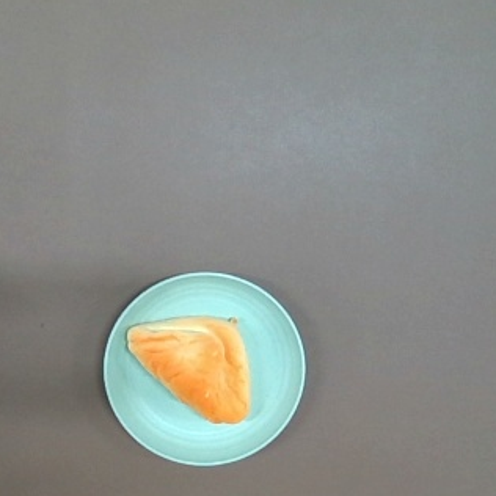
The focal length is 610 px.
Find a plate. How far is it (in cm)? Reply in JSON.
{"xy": [149, 413], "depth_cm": 61.9}
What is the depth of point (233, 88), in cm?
56.1
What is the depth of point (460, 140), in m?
0.574
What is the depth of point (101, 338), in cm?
61.2
